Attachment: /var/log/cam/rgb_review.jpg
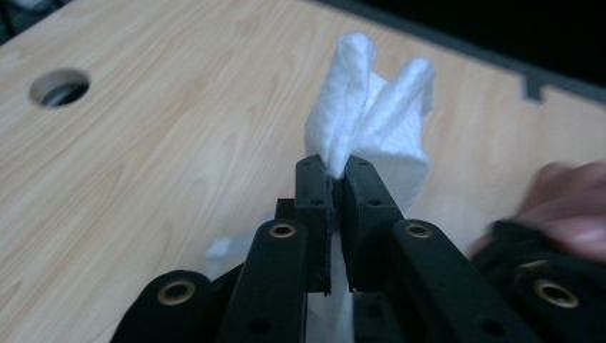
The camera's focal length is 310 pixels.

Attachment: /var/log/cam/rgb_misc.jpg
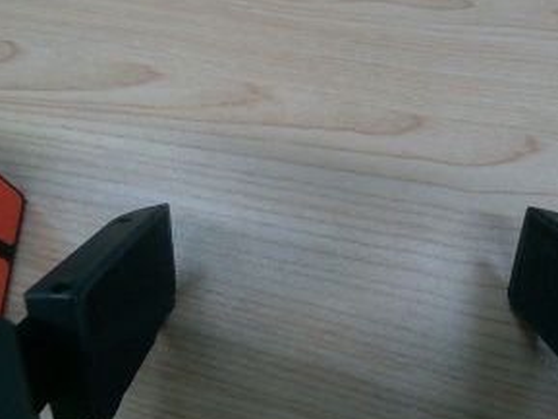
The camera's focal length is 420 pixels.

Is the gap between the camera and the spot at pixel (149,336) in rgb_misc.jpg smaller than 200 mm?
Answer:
Yes
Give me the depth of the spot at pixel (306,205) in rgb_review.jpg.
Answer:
I'd estimate 81 mm.
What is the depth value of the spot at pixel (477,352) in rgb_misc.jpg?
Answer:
About 91 mm.
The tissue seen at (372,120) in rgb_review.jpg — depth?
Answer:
Roughly 128 mm from the viewpoint.
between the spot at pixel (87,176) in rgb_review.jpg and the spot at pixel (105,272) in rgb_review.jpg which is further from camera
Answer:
The farther one is the spot at pixel (87,176) in rgb_review.jpg.
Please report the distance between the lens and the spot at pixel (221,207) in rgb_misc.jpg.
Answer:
112 mm or so.
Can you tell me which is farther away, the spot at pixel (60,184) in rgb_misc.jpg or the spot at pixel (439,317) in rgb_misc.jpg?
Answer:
The farther one is the spot at pixel (60,184) in rgb_misc.jpg.
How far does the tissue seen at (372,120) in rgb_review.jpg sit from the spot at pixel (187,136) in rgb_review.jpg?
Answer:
About 189 mm, straight-line.
